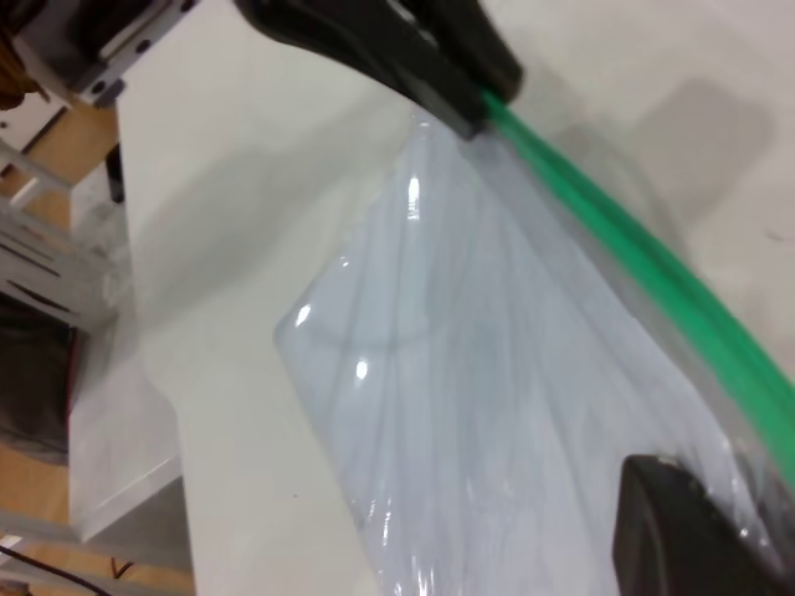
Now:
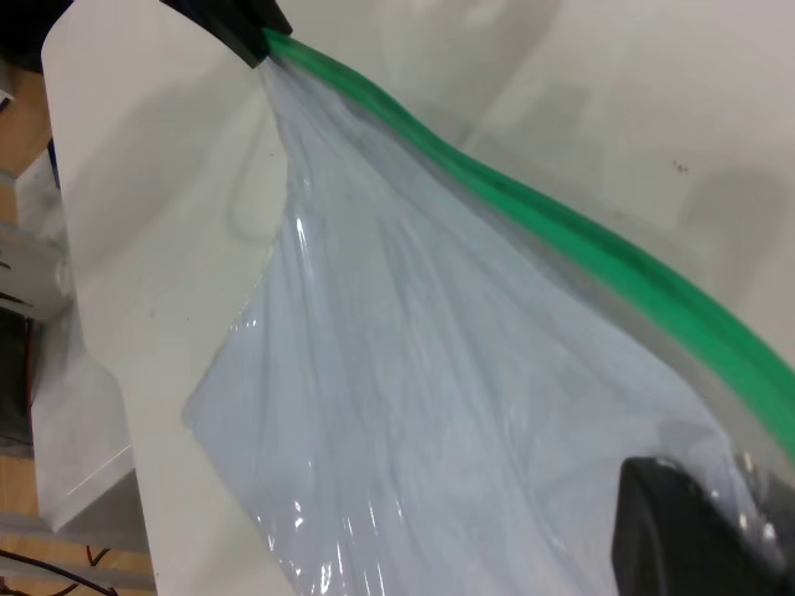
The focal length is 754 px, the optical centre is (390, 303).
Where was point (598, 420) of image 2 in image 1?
hidden
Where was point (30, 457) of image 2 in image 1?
[64, 465]
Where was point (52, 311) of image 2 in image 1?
[97, 321]
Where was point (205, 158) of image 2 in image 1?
[272, 189]
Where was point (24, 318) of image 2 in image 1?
[68, 327]
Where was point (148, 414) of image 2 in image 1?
[201, 441]
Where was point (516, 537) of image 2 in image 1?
out of view
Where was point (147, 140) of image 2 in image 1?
[214, 167]
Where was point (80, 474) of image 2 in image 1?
[113, 486]
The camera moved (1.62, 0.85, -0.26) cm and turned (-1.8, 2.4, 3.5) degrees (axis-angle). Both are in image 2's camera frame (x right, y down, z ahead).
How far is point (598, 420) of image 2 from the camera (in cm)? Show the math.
Match in image 1: hidden, so can't triangulate
Estimated depth ~ 26.8 cm
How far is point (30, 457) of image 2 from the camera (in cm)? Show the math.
Match in image 1: (64, 465)
Lens distortion: small
With the camera's turn undone = (64, 465) rotated by (1.8, -2.4, -3.5) degrees = (38, 464)
Parallax in x = 38 - 30 = 8 px, too small to triangulate
Estimated depth ~ 124.1 cm
